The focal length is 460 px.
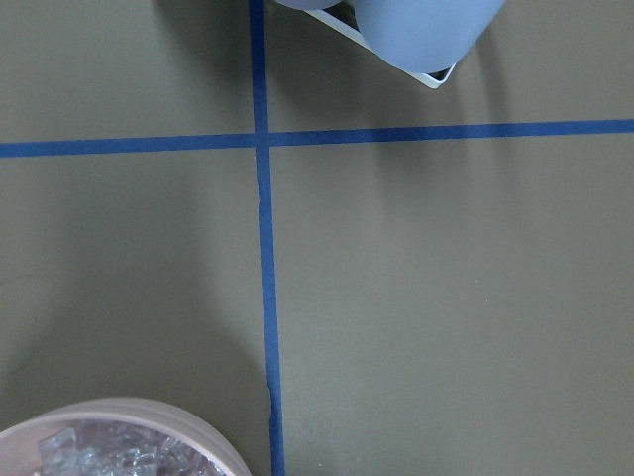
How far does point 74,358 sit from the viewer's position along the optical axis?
33.0 cm

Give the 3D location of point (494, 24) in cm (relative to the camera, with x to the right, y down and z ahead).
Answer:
(13.0, -15.6, 33.6)

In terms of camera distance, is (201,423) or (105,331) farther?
(105,331)

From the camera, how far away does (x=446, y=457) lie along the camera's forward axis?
1.146 feet

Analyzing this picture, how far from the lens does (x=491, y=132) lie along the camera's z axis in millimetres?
340

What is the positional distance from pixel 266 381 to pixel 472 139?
0.769 feet

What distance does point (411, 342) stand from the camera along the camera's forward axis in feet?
1.128

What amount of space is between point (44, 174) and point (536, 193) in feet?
1.173

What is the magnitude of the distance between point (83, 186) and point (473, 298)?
0.295 meters

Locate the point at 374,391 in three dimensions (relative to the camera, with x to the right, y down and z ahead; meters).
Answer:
(0.043, 0.116, 0.344)

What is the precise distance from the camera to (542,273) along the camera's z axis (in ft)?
1.138

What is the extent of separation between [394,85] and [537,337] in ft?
0.715

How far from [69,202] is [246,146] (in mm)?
131

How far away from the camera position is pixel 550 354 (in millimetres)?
350

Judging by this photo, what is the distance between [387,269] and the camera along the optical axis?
13.39 inches

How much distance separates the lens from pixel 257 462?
341 mm

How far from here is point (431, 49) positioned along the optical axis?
252mm

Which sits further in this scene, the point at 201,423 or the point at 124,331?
the point at 124,331

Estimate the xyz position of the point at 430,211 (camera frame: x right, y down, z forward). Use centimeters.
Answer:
(8.3, -1.8, 34.0)

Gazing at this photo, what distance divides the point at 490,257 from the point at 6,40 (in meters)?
0.379
